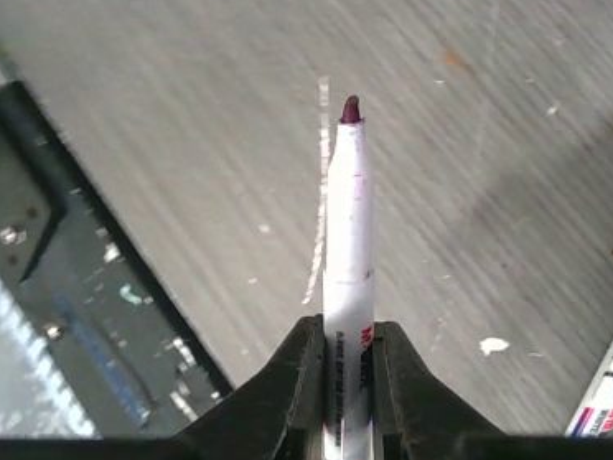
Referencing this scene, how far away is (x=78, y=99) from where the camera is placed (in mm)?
292

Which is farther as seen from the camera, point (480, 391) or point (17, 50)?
point (17, 50)

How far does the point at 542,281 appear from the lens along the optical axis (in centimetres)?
17.4

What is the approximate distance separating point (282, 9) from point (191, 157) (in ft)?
0.235

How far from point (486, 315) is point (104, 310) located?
0.658ft

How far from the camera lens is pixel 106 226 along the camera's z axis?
1.001ft

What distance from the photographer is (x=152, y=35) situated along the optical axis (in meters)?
0.251

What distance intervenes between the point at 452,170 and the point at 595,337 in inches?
2.38

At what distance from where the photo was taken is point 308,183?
219 millimetres

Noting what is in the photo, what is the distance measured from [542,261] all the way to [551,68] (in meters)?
0.051

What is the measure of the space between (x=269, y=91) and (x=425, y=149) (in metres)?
0.062

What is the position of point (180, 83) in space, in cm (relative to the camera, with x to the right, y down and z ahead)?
(-4.6, -5.4, 24.8)

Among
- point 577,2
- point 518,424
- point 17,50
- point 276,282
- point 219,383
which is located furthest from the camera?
point 17,50

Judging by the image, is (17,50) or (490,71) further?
(17,50)

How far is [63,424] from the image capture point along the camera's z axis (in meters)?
0.374

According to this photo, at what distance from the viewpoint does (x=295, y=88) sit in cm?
21.3

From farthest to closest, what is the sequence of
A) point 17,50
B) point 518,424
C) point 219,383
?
point 17,50
point 219,383
point 518,424

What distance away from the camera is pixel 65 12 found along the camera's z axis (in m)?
0.282

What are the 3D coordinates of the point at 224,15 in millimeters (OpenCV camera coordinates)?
(-27, -73, 225)

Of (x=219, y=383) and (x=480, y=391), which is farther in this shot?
(x=219, y=383)

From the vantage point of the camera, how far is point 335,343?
0.414 ft

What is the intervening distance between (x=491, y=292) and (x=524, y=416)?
3.9cm

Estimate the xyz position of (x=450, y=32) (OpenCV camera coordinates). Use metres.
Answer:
(0.039, -0.053, 0.174)
